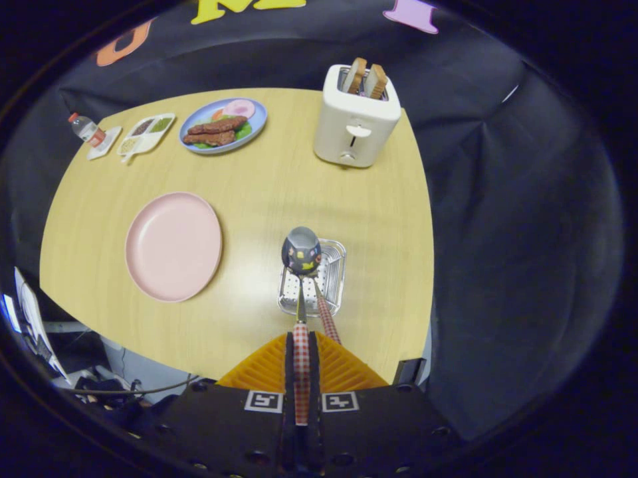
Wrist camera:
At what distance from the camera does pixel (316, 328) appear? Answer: approximately 31.0 centimetres
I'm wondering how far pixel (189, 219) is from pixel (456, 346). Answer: approximately 127.3 centimetres
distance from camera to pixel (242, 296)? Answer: approximately 31.3 centimetres
